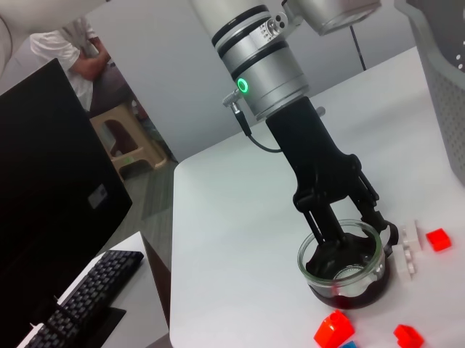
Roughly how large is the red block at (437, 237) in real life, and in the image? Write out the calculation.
Actual size ≈ 1.8 cm
Edges: (435, 230), (442, 249)
Size in the image = √((442 − 435)² + (249 − 230)²) = 20 px
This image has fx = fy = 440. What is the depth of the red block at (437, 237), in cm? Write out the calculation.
Distance from the camera = focal length × actual size ÷ size in the image = 440 × 1.8 ÷ 20 = 39.6 cm
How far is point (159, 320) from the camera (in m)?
0.784
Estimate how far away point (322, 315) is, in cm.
40.0
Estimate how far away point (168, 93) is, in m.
0.780
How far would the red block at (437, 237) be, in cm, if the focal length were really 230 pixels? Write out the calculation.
Distance from the camera = focal length × actual size ÷ size in the image = 230 × 1.8 ÷ 20 = 20.7 cm
